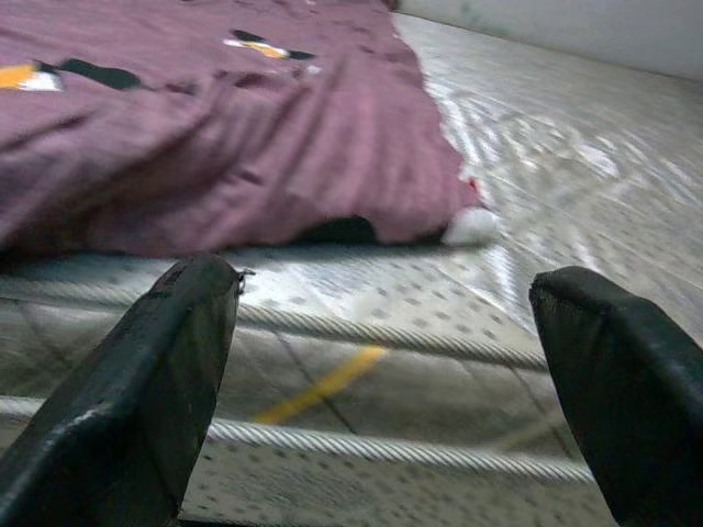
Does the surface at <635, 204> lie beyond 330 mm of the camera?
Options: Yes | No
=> Yes
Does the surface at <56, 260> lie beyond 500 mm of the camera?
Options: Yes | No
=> No
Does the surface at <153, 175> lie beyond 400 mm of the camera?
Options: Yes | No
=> No
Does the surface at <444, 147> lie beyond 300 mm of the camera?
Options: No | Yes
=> Yes
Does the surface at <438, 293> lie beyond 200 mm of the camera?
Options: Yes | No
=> Yes
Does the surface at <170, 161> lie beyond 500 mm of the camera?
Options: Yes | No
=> No
